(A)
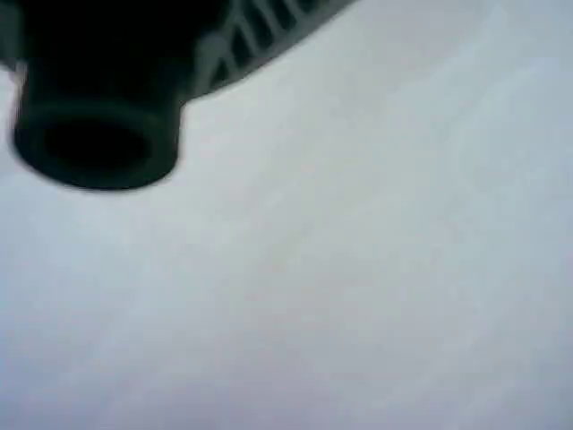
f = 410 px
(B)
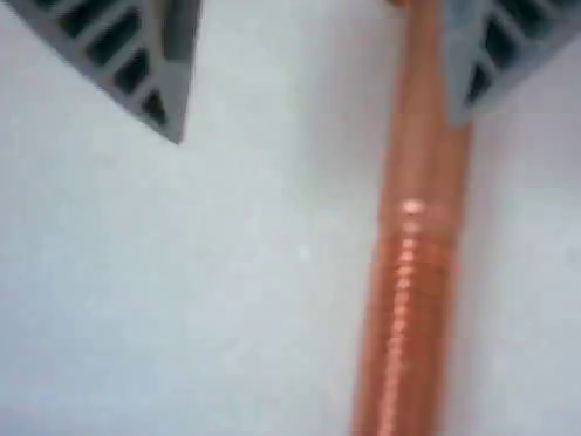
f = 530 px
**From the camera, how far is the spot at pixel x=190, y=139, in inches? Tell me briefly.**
Approximately 5.2 inches.

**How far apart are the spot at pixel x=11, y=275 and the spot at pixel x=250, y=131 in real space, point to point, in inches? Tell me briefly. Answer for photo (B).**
That's roughly 3.0 inches.

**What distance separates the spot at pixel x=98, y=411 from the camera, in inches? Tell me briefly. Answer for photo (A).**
The spot at pixel x=98, y=411 sits about 10.5 inches away.

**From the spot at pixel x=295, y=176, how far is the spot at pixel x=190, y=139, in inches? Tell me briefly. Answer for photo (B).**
My estimate is 1.2 inches.

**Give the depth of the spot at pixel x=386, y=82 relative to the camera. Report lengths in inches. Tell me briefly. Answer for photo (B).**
Roughly 5.2 inches from the viewpoint.

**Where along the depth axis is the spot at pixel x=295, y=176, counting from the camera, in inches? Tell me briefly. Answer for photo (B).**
It's about 5.6 inches away.

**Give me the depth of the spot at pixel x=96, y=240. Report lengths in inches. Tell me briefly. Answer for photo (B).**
The depth is 5.6 inches.

